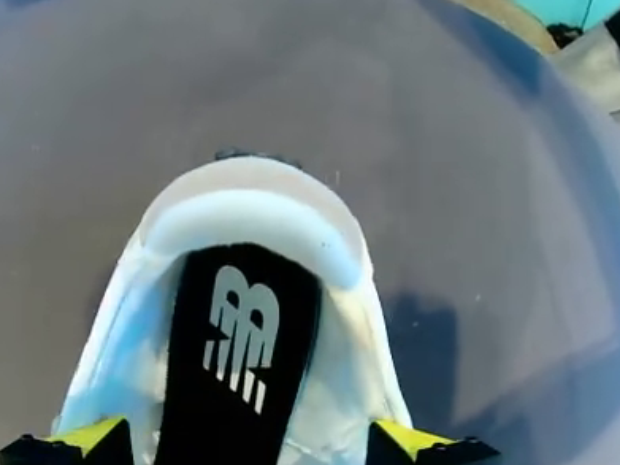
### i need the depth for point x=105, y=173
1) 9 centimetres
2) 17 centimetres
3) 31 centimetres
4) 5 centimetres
2

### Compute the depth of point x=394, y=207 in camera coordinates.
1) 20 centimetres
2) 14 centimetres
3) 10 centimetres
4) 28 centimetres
1

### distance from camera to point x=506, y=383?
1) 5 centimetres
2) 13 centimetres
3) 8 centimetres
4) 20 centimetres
4

